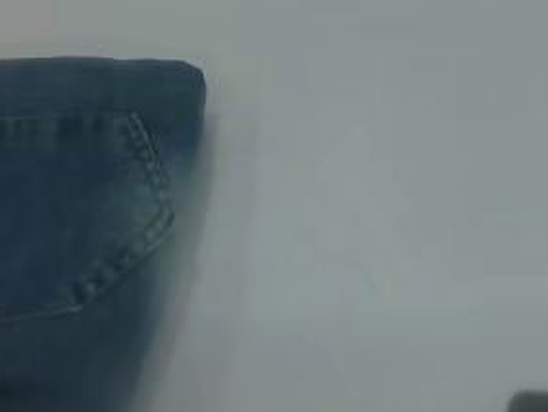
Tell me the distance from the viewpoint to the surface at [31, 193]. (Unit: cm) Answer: Close to 52.6 cm.
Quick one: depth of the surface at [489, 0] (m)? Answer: It's roughly 0.618 m from the lens.
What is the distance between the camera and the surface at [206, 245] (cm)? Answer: It's roughly 55.5 cm from the lens.
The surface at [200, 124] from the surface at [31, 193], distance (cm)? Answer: Approximately 9.0 cm.
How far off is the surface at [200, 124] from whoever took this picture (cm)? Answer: Somewhere near 56.8 cm.
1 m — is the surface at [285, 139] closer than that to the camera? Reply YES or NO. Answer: YES.
